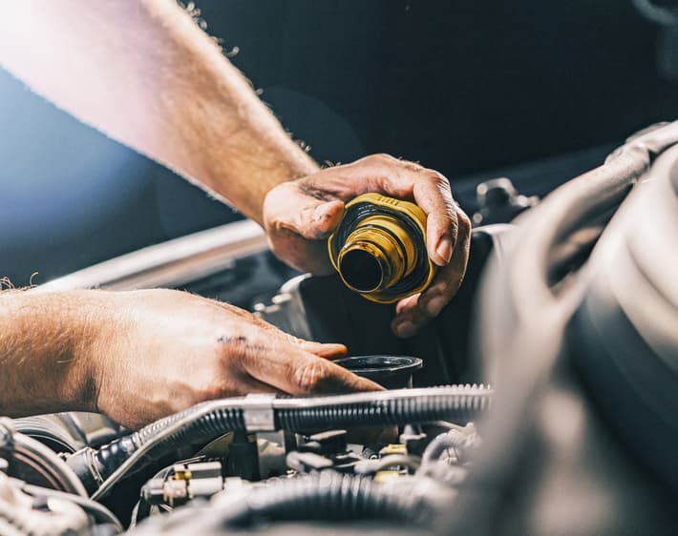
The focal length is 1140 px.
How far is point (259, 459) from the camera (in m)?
0.74
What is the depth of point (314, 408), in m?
0.72
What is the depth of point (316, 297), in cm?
106.8
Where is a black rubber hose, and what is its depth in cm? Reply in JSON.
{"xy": [286, 420], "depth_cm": 72.3}
